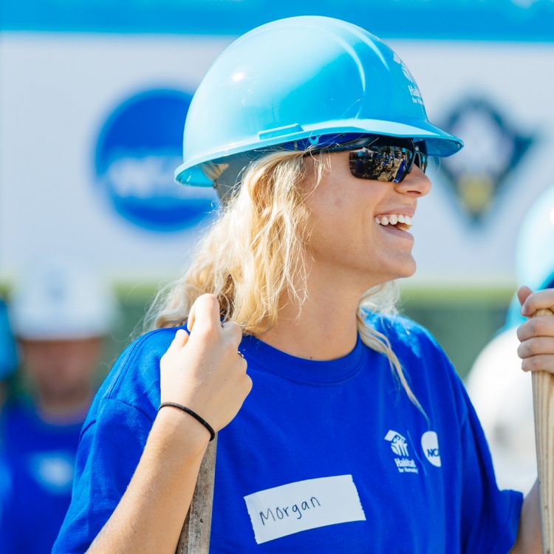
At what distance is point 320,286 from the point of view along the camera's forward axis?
12.6 feet

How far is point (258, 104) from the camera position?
146 inches

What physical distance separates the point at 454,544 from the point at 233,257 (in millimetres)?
778

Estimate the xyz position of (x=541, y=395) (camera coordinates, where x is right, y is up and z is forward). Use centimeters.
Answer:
(54, -24, 363)

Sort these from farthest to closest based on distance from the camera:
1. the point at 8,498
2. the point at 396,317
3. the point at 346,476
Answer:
the point at 8,498, the point at 396,317, the point at 346,476

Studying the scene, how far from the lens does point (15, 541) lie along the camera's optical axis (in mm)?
7480

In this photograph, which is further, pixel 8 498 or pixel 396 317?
pixel 8 498

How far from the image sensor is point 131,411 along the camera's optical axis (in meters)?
3.13

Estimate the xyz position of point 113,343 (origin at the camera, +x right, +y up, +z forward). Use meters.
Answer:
(-0.82, -0.33, 8.85)

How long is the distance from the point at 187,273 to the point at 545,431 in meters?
0.92

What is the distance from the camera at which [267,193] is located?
3.79m

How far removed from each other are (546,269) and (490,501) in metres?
1.22

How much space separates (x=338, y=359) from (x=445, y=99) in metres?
4.98

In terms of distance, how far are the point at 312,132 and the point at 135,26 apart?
4752 millimetres

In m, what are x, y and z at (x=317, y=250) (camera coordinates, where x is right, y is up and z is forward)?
(0.09, 0.06, 3.76)

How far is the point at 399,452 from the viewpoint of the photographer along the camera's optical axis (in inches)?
144

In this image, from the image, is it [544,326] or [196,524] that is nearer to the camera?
[196,524]

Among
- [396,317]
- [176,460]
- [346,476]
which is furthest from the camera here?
[396,317]

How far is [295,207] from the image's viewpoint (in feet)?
12.3

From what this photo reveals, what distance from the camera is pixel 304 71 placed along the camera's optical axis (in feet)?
12.0

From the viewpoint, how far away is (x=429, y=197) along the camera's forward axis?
8.66 metres

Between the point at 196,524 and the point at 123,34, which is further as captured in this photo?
the point at 123,34

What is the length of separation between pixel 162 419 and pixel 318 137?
964mm
